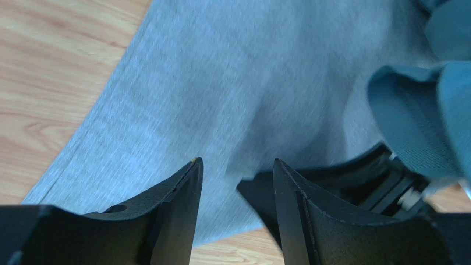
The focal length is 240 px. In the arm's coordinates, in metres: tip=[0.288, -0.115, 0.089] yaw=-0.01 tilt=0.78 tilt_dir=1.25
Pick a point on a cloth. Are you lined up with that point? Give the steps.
Cloth: at (232, 82)
Where the gripper would land if lowered straight down: (213, 142)
Gap right in the image: about 0.017 m
Gap up in the image: about 0.055 m
Image right, in the arm's axes = (cos(yaw), sin(yaw)) = (cos(-0.01), sin(-0.01)) = (1.000, -0.010)
Image up, in the arm's axes = (-sin(yaw), cos(yaw)) = (0.010, 1.000)
Move = gap right * image right + gap up * image up = 0.017 * (1.000, -0.010) + 0.055 * (0.010, 1.000) = (0.018, 0.055) m
New position = tip + move = (0.288, -0.115) + (0.018, 0.055) = (0.306, -0.060) m
Length of the move = sqrt(0.018^2 + 0.055^2) = 0.058 m
Lined up (within 0.02 m)? 0.058 >= 0.02, so no
